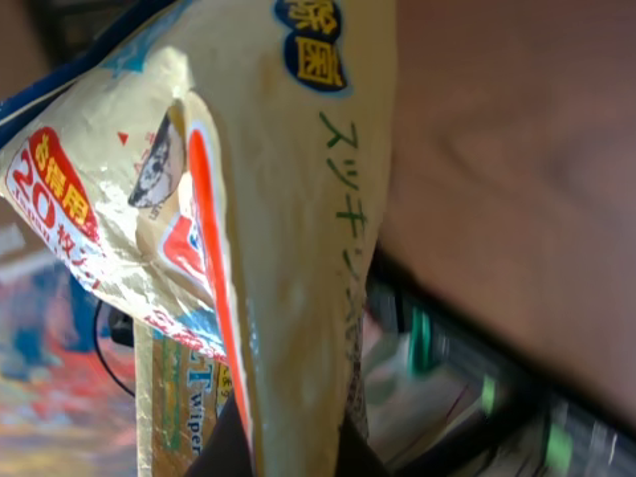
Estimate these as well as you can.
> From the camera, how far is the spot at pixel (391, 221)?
18.5in
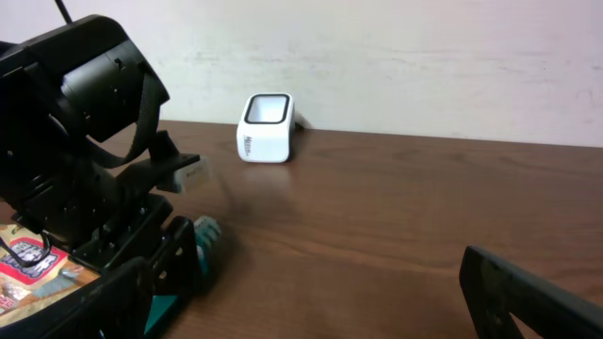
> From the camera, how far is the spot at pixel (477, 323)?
3.4in
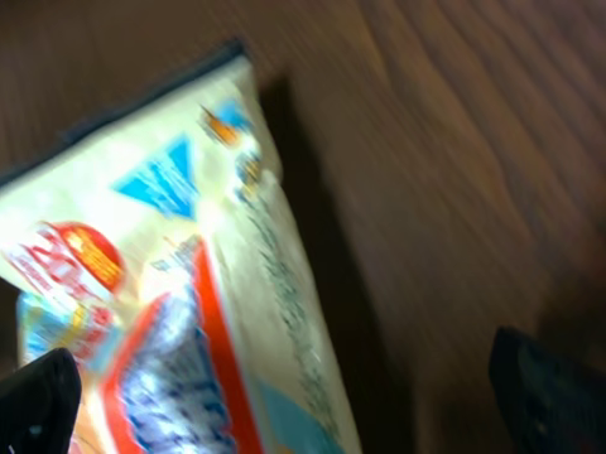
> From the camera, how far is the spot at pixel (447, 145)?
6.7in
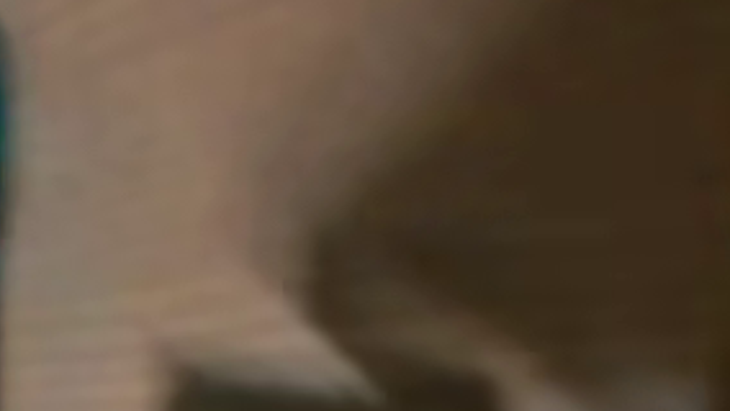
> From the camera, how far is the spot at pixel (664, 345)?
3.9in
